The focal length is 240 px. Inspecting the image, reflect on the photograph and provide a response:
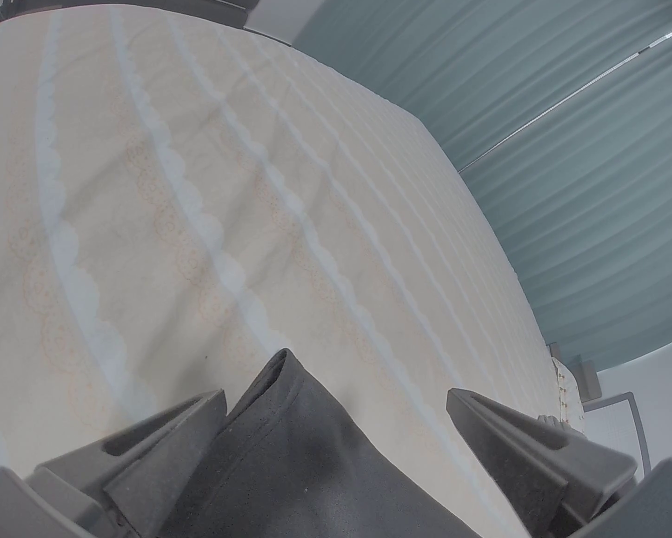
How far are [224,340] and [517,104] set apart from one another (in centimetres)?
165.1

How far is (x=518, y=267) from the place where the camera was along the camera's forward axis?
1.279 metres

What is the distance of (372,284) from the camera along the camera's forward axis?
218 mm

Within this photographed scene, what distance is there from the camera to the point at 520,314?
68.1cm

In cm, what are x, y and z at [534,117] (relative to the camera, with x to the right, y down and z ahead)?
(107.5, -83.5, 95.2)

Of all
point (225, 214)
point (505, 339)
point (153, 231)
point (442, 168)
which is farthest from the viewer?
point (442, 168)

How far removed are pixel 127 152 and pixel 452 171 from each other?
103.4cm

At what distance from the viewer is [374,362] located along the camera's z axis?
18.0cm

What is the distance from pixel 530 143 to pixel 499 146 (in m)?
0.182

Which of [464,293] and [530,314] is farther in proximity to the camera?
[530,314]

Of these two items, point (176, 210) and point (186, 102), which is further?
point (186, 102)

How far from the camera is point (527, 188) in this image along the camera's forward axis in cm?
111.0

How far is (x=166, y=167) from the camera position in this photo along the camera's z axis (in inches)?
5.22

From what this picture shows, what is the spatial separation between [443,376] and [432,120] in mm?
1510

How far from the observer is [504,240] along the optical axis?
1.274 m

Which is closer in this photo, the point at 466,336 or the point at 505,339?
the point at 466,336

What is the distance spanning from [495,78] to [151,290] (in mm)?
1693

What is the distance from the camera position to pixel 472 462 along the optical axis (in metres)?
0.202

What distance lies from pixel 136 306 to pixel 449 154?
1.573 metres

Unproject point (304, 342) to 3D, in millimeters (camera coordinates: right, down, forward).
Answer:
(-20, 46, 149)

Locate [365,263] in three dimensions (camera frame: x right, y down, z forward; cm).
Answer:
(2.8, -0.6, 22.6)

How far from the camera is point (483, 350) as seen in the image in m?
0.333

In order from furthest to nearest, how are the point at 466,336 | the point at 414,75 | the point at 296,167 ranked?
the point at 414,75
the point at 466,336
the point at 296,167
